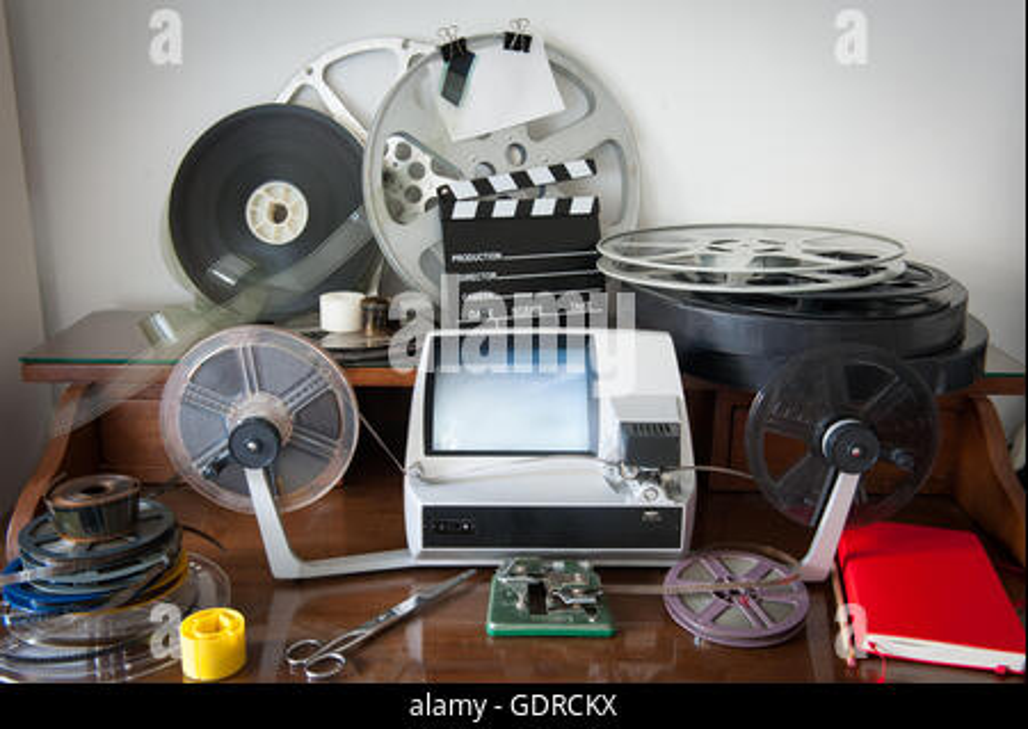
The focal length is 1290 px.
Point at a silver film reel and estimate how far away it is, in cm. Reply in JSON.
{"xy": [519, 147], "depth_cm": 136.7}
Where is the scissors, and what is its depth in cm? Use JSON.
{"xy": [343, 643], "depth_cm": 101.2}
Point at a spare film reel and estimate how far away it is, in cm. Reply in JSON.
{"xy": [750, 259], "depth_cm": 121.2}
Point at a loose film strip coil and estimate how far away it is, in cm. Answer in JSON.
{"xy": [94, 508], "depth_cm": 100.6}
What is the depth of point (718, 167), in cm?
138.3
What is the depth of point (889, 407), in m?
1.052
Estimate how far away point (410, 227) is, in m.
1.347
